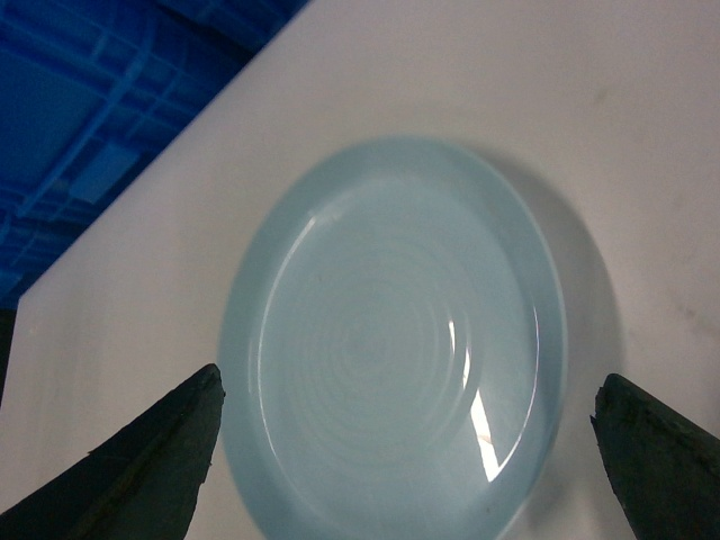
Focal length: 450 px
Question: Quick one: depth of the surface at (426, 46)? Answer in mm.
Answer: Roughly 229 millimeters

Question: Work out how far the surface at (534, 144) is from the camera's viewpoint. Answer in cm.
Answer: Roughly 17.9 centimeters

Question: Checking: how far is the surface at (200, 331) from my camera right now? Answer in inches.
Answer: Roughly 12.0 inches

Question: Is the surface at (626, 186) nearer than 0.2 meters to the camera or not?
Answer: Yes

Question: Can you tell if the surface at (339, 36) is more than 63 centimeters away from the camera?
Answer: No

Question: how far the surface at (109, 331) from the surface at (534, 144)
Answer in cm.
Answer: Roughly 39.7 centimeters

